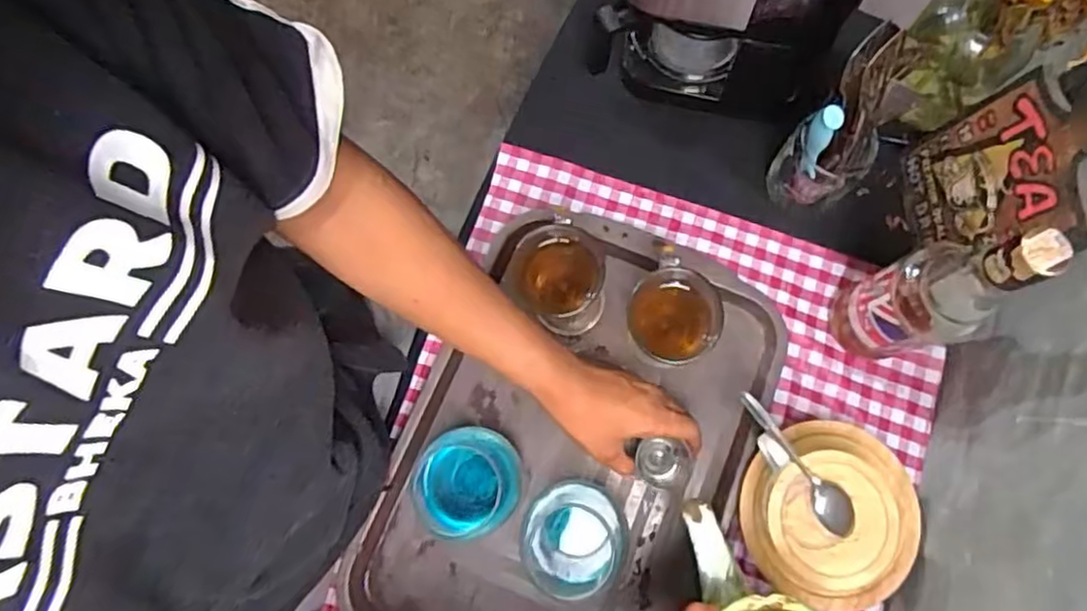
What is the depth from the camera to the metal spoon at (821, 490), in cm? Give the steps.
Edge pixels: (741, 397), (852, 530)
Actual size across the view ≈ 14.0 cm
Size in the image = √((852 - 741)² + (530 - 397)²) = 173 px
Focal length ≈ 680 px
Depth = focal length × actual size / size in the image = 680 × 14.0 / 173 = 55.0 cm
